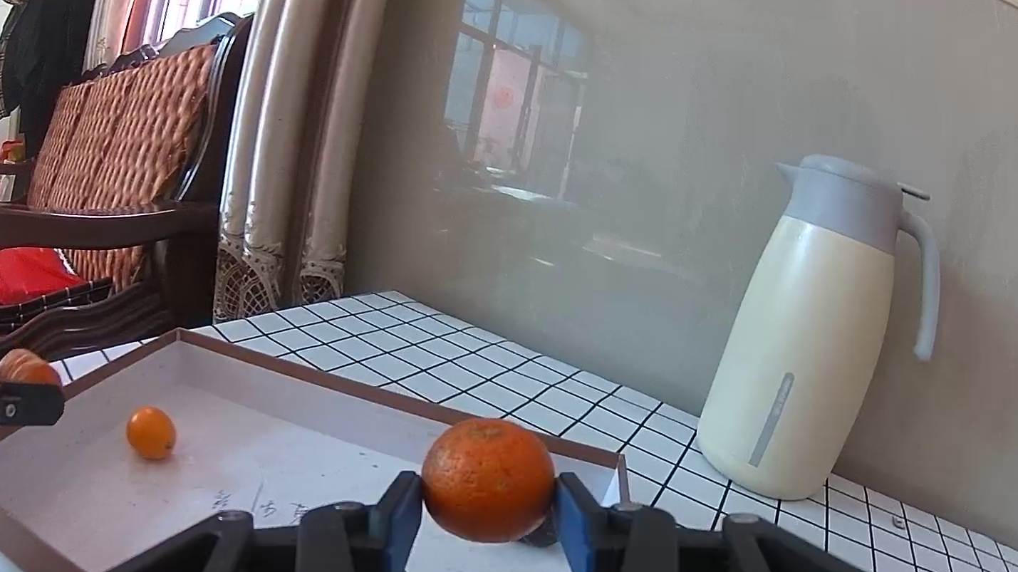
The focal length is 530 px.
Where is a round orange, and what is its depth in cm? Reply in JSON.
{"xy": [487, 473], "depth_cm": 13.5}
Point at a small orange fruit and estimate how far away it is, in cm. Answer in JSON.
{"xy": [151, 432], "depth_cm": 27.1}
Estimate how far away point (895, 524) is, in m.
0.37
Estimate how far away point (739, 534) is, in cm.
8.3
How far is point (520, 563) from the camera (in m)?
0.28
